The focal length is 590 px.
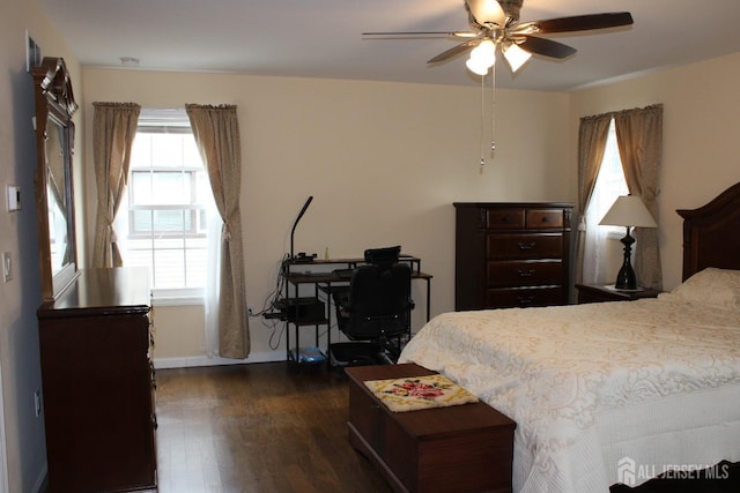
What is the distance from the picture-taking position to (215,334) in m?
5.07

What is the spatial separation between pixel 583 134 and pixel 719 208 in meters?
1.64

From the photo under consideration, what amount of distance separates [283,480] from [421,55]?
3030 millimetres

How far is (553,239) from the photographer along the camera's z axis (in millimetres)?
5410

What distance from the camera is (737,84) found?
4.20 m

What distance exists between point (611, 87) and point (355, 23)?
289cm

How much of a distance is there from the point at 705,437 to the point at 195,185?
4095mm

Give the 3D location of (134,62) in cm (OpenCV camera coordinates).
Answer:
(-181, -141, 457)

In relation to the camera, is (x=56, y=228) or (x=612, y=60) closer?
(x=56, y=228)

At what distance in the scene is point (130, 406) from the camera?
2.67 metres

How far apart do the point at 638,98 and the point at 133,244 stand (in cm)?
443

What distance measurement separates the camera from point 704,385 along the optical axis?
261 cm

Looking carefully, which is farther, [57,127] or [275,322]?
[275,322]

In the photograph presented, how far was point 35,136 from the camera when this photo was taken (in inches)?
116

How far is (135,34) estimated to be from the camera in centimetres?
377

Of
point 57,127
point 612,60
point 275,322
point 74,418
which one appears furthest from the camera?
point 275,322

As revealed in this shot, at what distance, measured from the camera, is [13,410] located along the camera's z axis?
247cm

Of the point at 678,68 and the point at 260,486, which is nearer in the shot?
the point at 260,486

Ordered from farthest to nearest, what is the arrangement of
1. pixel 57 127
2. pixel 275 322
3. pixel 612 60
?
pixel 275 322
pixel 612 60
pixel 57 127

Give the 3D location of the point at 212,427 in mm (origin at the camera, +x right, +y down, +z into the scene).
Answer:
(-989, 1138, 3729)

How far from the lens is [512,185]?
586 cm

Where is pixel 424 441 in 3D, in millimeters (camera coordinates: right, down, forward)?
(227, 807, 2457)

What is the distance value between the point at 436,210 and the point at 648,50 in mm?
2231
